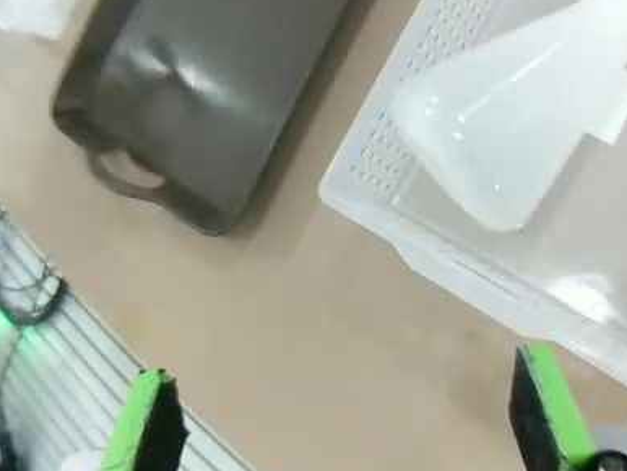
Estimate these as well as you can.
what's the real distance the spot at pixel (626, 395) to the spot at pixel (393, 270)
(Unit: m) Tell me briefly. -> Looks like 0.171 m.
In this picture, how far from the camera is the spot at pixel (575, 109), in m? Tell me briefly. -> I'd say 0.302 m.
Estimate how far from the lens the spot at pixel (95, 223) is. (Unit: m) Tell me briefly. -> Its depth is about 0.541 m.
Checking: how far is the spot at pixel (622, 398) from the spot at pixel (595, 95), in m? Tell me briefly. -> Best guess: 0.180 m.
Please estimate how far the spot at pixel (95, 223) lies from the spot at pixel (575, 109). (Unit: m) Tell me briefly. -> Roughly 0.433 m in a straight line.
